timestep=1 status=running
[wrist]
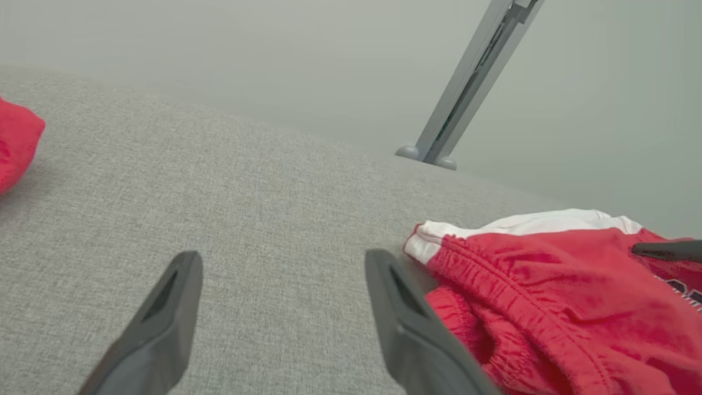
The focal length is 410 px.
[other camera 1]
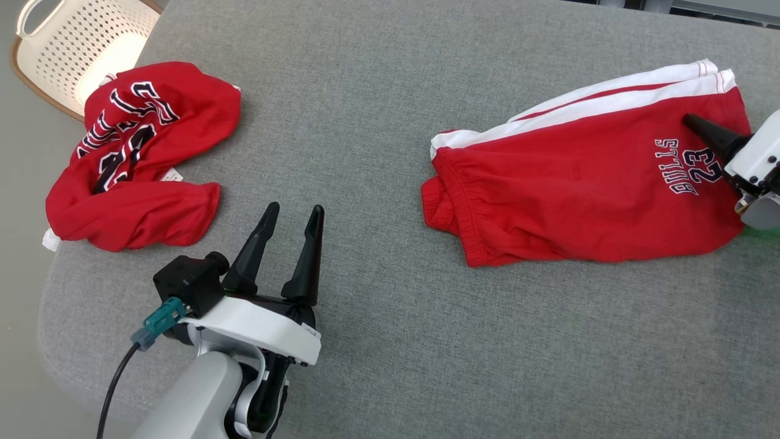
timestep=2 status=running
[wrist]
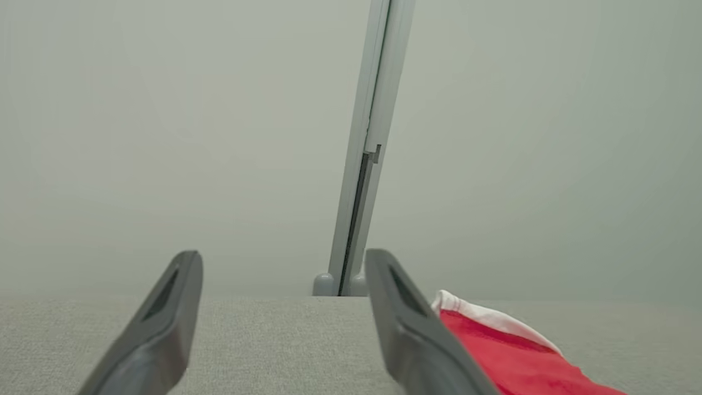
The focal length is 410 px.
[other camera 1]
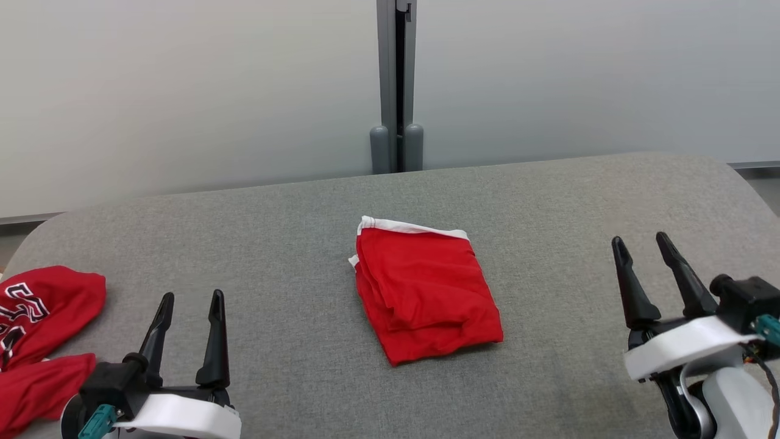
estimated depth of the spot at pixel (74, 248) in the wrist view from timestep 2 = 64.4 cm.
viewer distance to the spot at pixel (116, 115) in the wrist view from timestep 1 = 29.3 cm.
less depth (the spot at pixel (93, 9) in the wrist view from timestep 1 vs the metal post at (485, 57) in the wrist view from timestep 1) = The spot at pixel (93, 9) in the wrist view from timestep 1.
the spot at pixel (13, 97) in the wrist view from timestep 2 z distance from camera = 55.6 cm.
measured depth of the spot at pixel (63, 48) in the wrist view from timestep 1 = 59.1 cm.
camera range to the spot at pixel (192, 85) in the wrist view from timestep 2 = 63.2 cm.
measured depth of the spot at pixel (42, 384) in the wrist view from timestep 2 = 25.7 cm.
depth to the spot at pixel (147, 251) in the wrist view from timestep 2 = 68.4 cm.
